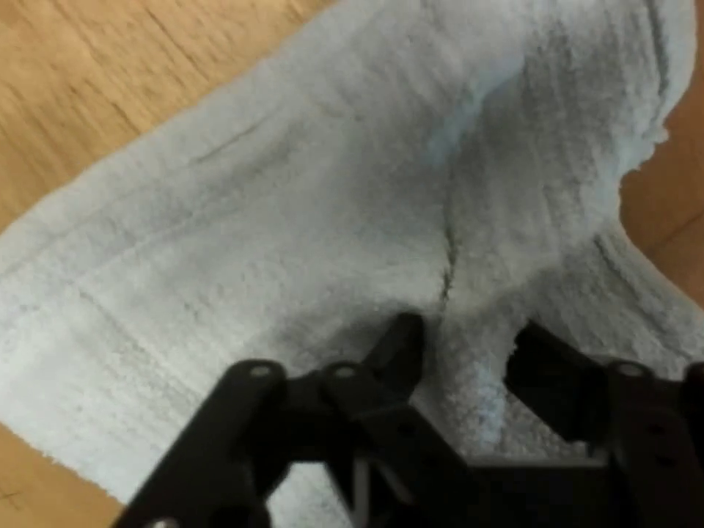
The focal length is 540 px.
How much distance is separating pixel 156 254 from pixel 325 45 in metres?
0.072

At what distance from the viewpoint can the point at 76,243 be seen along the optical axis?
147mm

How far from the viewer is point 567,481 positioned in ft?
0.297

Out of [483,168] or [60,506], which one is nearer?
[483,168]

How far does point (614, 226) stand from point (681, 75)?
1.66 inches

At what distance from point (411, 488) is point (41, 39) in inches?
5.58

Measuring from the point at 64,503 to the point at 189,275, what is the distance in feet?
0.322

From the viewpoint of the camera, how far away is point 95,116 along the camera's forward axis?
147 millimetres

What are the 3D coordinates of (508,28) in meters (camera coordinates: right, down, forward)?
(0.040, -0.060, 0.137)

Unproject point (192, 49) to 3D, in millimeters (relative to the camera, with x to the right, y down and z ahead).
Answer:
(-42, -57, 143)

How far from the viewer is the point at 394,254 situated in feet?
0.502

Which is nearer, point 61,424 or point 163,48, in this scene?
point 163,48

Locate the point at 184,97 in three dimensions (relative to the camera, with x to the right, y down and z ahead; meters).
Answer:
(-0.045, -0.045, 0.147)

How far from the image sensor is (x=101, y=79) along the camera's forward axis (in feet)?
0.474

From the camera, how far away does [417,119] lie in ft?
0.464

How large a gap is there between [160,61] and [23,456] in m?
0.133

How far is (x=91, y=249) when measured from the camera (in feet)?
0.484

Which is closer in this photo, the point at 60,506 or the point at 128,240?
the point at 128,240

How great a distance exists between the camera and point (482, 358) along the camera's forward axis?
150mm

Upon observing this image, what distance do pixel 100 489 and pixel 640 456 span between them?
0.167 m

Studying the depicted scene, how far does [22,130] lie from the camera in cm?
14.7
